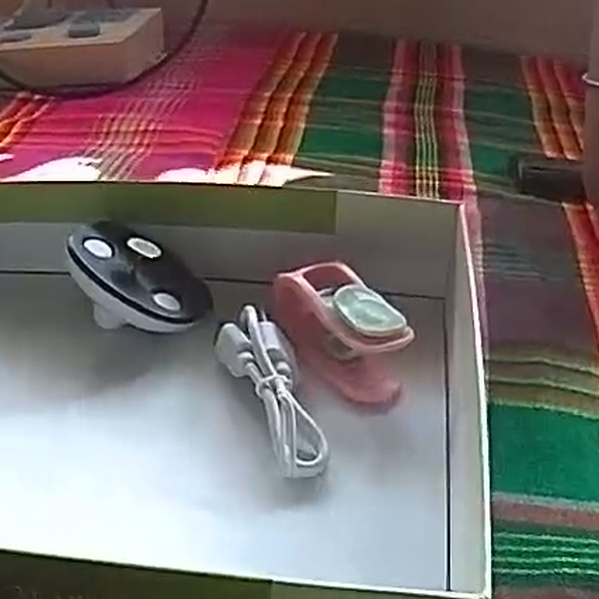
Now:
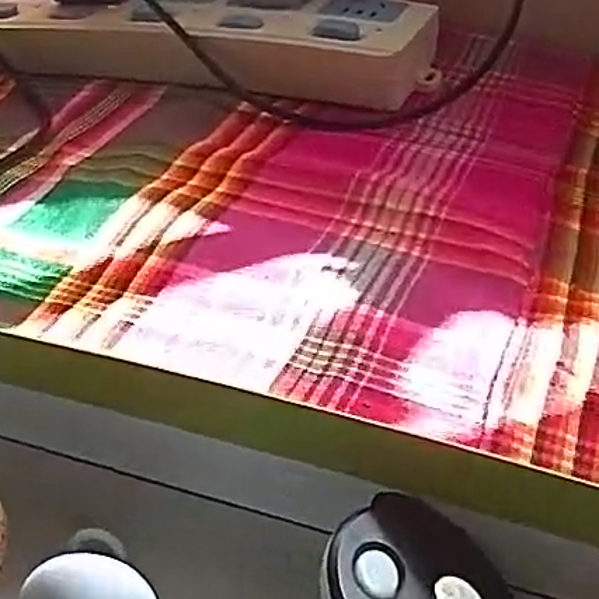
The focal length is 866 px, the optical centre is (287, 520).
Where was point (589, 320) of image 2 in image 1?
[259, 162]
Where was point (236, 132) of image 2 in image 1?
[17, 109]
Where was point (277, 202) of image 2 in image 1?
[45, 140]
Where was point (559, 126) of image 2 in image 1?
[253, 71]
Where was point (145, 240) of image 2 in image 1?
out of view
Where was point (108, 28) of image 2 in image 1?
out of view
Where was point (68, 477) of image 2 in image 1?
out of view
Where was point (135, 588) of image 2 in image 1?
out of view
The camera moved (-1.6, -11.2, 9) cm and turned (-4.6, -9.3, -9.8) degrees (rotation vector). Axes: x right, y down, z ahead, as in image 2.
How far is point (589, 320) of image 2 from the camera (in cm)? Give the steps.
Same point in image 1: (259, 162)
Lens distortion: too large to triangulate
Estimated depth ≈ 22.7 cm
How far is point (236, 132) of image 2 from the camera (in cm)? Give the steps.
Same point in image 1: (17, 109)
Lens distortion: too large to triangulate
Estimated depth ≈ 29.5 cm
